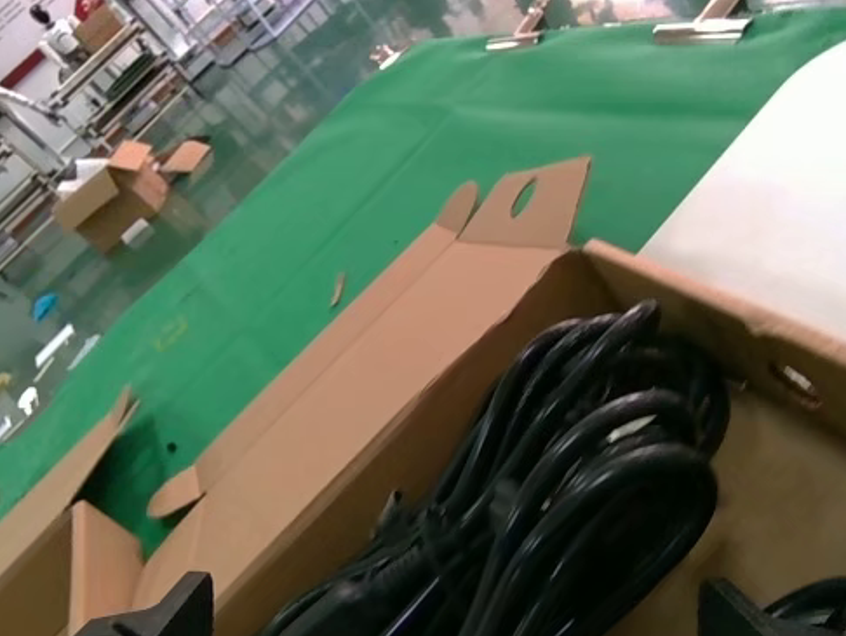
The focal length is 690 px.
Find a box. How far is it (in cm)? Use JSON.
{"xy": [126, 192], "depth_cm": 405.3}
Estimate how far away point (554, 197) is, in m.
0.322
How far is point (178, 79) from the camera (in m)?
6.608
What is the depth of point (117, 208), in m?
4.095
